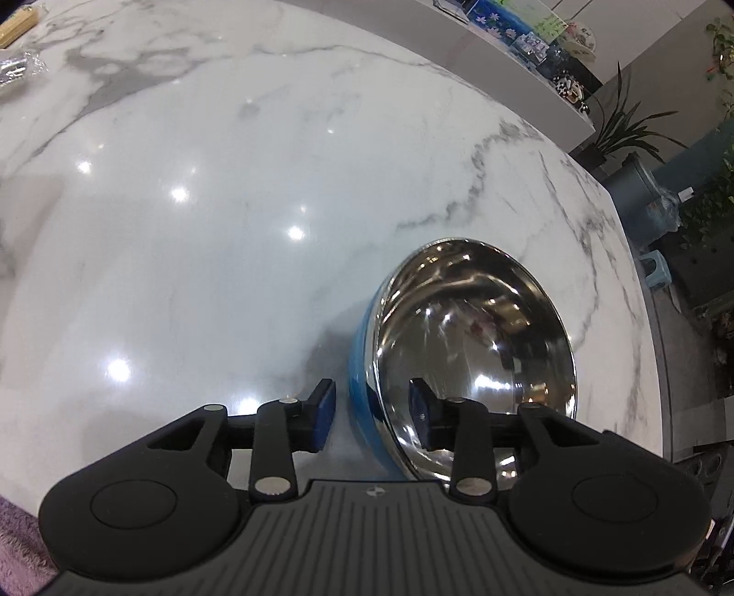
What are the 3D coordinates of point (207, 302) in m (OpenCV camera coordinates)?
(-0.084, -0.002, 0.159)

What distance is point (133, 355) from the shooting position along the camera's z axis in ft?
0.435

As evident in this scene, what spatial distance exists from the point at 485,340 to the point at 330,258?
4.00 inches

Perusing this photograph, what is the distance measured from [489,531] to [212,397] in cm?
13.7

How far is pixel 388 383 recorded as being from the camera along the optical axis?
162 millimetres

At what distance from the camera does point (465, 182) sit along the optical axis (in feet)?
0.965

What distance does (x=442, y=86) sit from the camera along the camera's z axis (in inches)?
14.25

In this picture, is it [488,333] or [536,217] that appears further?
[536,217]

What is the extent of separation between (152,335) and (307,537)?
136 millimetres

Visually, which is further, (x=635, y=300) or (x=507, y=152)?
(x=635, y=300)

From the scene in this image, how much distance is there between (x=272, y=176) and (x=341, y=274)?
79 mm

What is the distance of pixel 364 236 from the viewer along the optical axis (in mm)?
218

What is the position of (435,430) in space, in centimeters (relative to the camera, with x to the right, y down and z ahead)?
(1.8, 3.7, 9.7)

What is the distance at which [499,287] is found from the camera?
182 mm

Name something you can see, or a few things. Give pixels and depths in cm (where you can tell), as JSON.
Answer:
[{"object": "steel bowl", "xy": [476, 338], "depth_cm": 18.6}, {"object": "plastic wrapper", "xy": [19, 69]}, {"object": "purple towel", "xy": [19, 542]}, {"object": "marble table", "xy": [228, 184], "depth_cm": 18.7}]

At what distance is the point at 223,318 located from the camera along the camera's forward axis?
16.0 centimetres

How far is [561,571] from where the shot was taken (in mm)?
35

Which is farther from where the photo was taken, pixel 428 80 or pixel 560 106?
pixel 560 106
